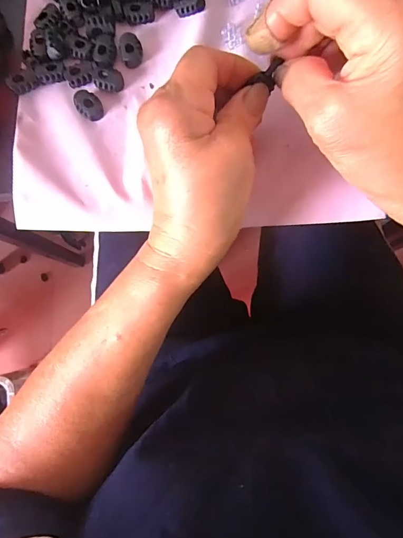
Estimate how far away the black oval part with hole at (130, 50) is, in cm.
26.2
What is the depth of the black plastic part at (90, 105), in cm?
25.9
